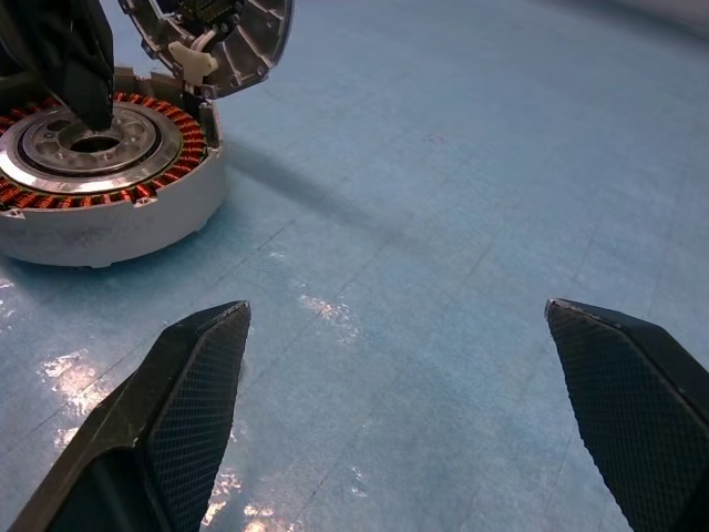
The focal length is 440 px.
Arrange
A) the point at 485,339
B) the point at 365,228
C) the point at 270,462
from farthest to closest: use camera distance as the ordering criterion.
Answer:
1. the point at 365,228
2. the point at 485,339
3. the point at 270,462

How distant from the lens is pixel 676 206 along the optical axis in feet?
0.818

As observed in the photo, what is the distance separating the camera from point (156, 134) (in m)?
0.173

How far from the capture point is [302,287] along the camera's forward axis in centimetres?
17.0

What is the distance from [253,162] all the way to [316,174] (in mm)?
32

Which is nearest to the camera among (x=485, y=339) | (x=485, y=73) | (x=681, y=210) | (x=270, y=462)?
(x=270, y=462)

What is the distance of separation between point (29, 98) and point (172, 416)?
0.179m

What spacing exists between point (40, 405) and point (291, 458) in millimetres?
76

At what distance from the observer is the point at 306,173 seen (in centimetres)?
21.6

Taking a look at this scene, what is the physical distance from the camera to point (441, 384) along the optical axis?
15.1cm

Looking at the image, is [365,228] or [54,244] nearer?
[54,244]

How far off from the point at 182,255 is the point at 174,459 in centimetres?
12.0

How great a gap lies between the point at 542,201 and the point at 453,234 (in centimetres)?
6.3

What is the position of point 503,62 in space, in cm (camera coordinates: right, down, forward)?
(12.1, -16.0, 34.4)

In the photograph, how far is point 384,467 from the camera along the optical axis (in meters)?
0.131

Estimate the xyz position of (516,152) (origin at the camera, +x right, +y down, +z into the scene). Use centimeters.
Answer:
(9.9, -6.7, 26.0)

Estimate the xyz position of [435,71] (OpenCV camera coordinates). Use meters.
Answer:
(0.062, -0.139, 0.315)

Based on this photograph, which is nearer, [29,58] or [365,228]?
[29,58]

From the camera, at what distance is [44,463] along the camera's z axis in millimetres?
119

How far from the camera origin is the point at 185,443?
6.7 centimetres

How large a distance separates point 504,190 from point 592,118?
0.430ft

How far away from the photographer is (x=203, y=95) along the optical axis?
185mm

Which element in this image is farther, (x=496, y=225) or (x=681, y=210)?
(x=681, y=210)
